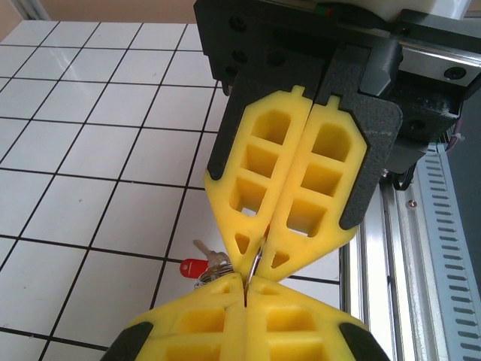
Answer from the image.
- Give me a length estimate for the red-headed key. [inches] Digits only.
= 1.2
- Measure the width of the red-headed key from the image. [inches] Digits only.
= 0.9
- Find the distance between the red-headed key seen at (193, 266) and the aluminium rail seen at (402, 271). [inches] Digits only.
= 9.1
